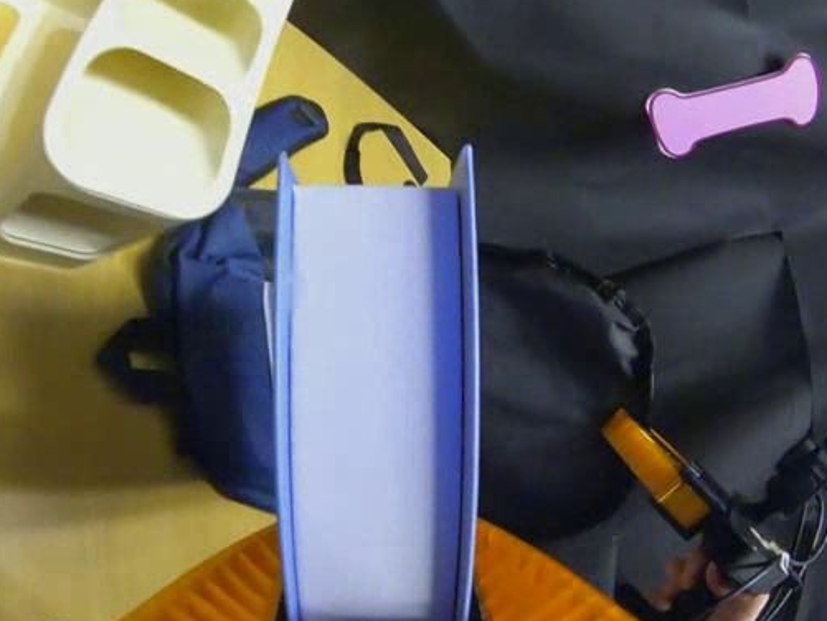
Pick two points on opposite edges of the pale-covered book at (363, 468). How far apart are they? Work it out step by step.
Physical size ~ 4.0 cm
Opposite edges: (276, 471), (476, 465)
Size in the image = sqrt((476 - 276)**2 + (471 - 465)**2) = 200 px
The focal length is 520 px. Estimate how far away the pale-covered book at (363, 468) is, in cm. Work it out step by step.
Depth = focal length * physical size / size in the image = 520 * 4.0 / 200 = 10.4 cm
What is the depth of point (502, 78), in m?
0.589
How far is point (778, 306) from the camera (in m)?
0.819
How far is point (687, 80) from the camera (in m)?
0.547
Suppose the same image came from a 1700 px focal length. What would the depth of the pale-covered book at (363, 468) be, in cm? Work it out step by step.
Depth = focal length * physical size / size in the image = 1700 * 4.0 / 200 = 34.0 cm
